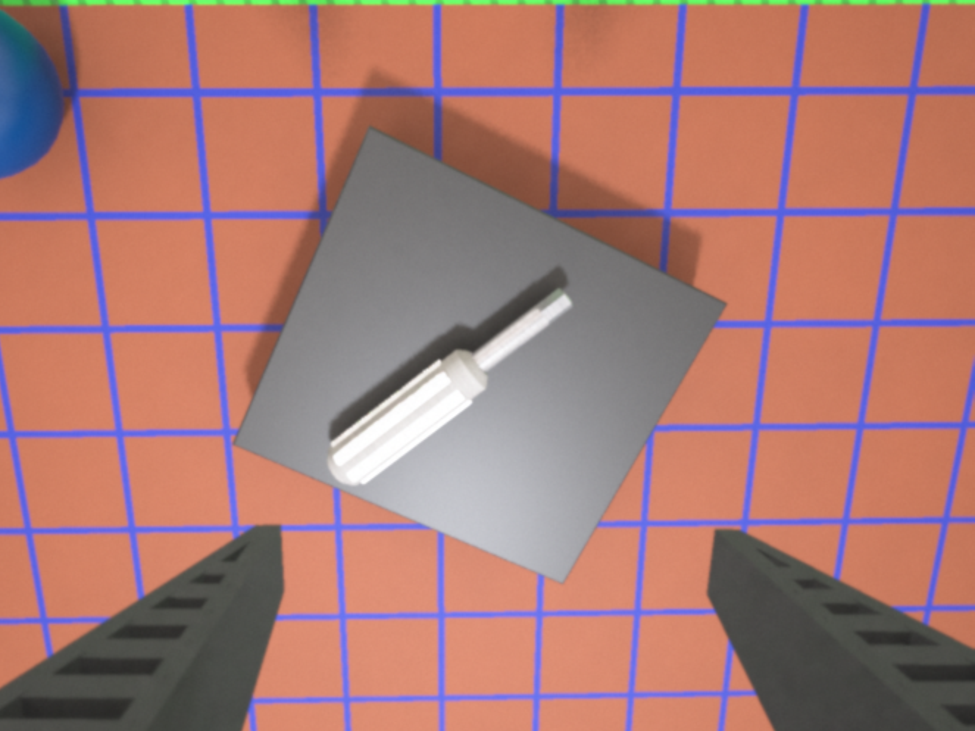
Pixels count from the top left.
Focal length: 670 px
How does the arm need to move the fingertips, in the gripper frame, to reach the box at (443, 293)?
1. 9 mm left, then 24 mm down, then 126 mm forward
2. 9 mm left, then 24 mm up, then 126 mm forward
=> 2.
To grab the screwdriver, do I steer left or right?
1. left
2. right
=> 1.
Are my fingertips within 76 mm of point (483, 141)?
1. No
2. Yes
=> 1.
Could you estimate how far point (634, 669) is from the fingertips of the gripper?
1. 149 mm
2. 377 mm
3. 237 mm
=> 3.
Along the approach axis only, how far from the fingertips to the screwdriver?
1. 109 mm
2. 74 mm
3. 50 mm
4. 161 mm
=> 1.
